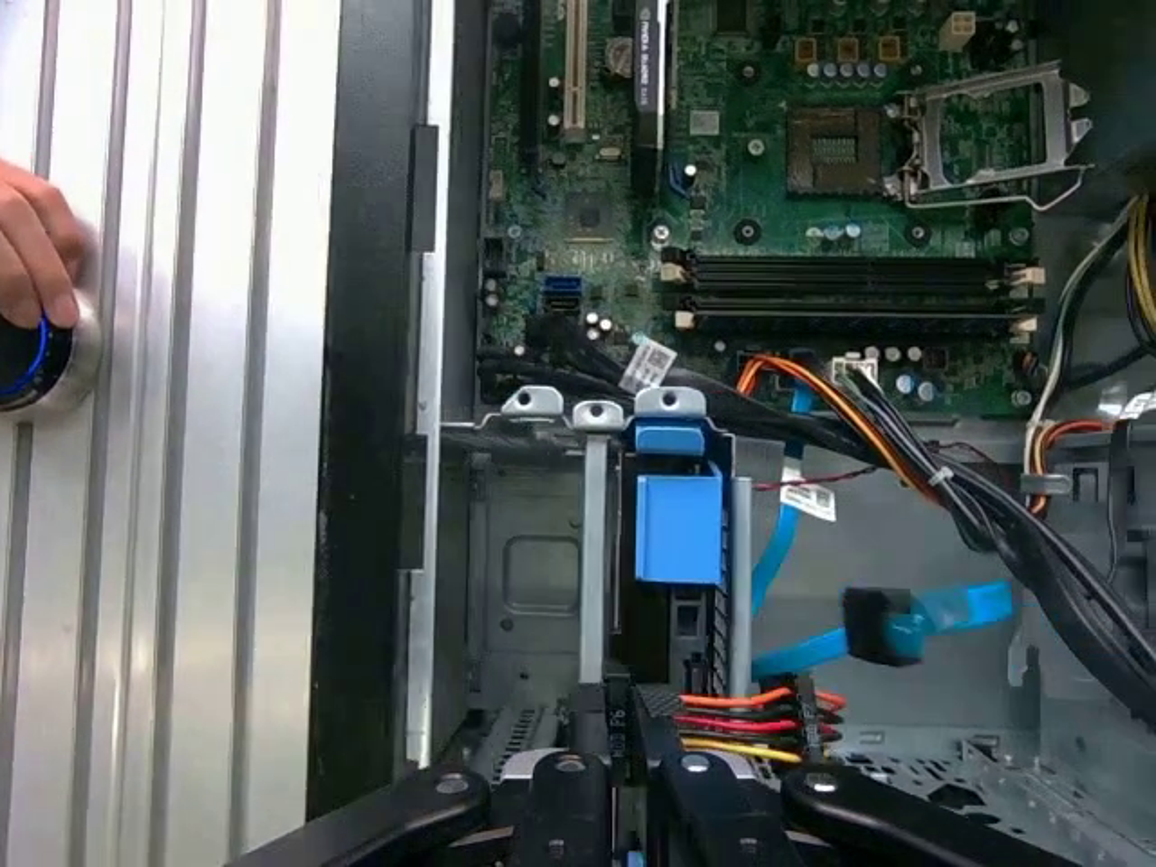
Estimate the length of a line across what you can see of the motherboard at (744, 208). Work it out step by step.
Physical span ≈ 24.2 cm
Edges: (484, 208), (1032, 208)
Apparent span = 1032 - 484 = 548 px
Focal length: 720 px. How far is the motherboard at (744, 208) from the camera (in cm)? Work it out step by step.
Distance = focal length * physical span / apparent span = 720 * 24.2 / 548 = 31.8 cm
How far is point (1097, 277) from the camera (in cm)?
31.7
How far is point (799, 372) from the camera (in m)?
0.276
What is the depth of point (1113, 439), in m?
0.246
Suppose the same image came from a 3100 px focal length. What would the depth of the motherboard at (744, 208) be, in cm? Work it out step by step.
Distance = focal length * physical span / apparent span = 3100 * 24.2 / 548 = 136.9 cm
